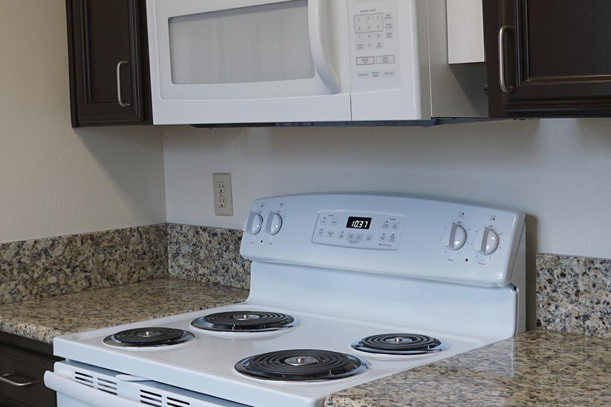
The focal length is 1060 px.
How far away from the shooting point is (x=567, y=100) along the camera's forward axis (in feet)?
6.01

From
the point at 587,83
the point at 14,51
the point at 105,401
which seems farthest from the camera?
the point at 14,51

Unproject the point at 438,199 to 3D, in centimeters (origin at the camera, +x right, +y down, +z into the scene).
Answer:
(29, -1, 238)

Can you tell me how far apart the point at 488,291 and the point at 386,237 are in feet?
0.91

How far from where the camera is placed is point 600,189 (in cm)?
215

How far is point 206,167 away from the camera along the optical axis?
9.71 feet

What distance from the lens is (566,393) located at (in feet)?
5.81

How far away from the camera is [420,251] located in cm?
233

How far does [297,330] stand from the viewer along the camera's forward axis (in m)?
2.37

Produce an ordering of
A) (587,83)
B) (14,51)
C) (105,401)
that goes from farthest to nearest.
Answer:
(14,51) > (105,401) > (587,83)

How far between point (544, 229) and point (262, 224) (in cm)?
73

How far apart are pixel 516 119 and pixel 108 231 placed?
131cm

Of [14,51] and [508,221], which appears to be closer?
[508,221]

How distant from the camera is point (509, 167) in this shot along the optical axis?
2.31 metres

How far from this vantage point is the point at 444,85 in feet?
6.57

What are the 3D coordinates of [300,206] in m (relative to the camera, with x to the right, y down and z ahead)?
(-0.01, 0.01, 2.62)

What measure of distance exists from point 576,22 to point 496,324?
0.69 metres

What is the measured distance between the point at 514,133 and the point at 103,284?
1.25 metres

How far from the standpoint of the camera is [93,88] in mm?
2750

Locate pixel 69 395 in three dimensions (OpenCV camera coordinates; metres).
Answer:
(-0.51, 0.42, 2.26)

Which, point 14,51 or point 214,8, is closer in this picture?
point 214,8

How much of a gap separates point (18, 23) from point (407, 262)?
1.21 m

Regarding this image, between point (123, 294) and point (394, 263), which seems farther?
point (123, 294)
